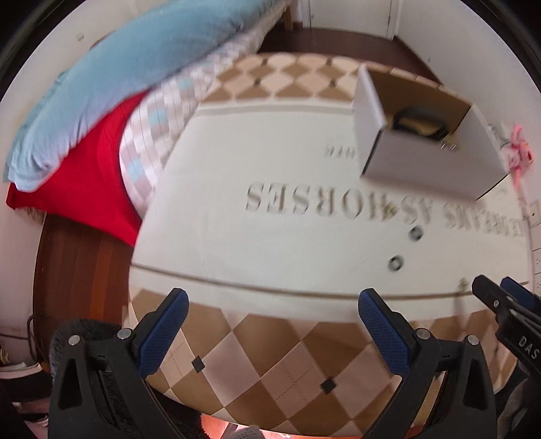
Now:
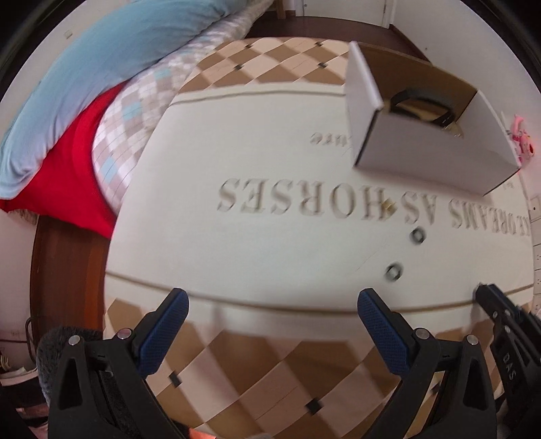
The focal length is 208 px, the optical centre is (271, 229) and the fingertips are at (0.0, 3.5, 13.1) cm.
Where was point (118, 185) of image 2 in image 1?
[144, 186]
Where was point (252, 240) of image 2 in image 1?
[275, 235]
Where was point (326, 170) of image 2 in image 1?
[338, 177]
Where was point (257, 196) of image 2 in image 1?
[280, 198]
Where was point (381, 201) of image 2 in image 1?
[384, 204]
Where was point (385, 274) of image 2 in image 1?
[388, 265]
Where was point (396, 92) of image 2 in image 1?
[398, 109]
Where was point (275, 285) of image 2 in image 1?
[294, 274]
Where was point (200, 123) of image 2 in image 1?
[225, 133]
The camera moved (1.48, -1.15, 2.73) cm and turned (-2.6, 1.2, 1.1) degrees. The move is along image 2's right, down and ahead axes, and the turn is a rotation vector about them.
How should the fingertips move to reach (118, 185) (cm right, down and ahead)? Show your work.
In image 1: (144, 186)
Lens distortion: too large to triangulate
Depth ≈ 21.2 cm
Right of the camera ≈ -19.8 cm
Down from the camera ≈ -5.6 cm
Offset = (right, down, depth) − fingertips = (-19.8, -5.6, 21.2) − (0.0, 3.5, 13.1) = (-19.8, -9.1, 8.1) cm
Between the fingers? no
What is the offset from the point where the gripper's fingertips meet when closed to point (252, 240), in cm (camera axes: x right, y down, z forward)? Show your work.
In image 1: (275, 235)
Lens distortion: small
Corrected for the turn = (275, 235) rotated by (2.6, -1.2, -1.1) degrees = (271, 226)
Parallax in x = 271 − 252 = 19 px
Pixels from centre = 271 − 271 = 0 px
Depth = (focal length × move right − pixels from centre × move ahead) ÷ parallax = (208 × 1.48 − 0 × 2.73) ÷ 19 = (307.84 − 0) ÷ 19 = 307.84 ÷ 19 = 16.2 cm
Right of the camera = (x − centre x) × depth ÷ focal length = (252 − 271) × 16.2 ÷ 208 = -1.5 cm
Down from the camera = (y − centre y) × depth ÷ focal length = (240 − 229) × 16.2 ÷ 208 = 0.9 cm
Offset = (right, down, depth) − fingertips = (-1.5, 0.9, 16.2) − (0.0, 3.5, 13.1) = (-1.5, -2.6, 3.1) cm
Between the fingers? no
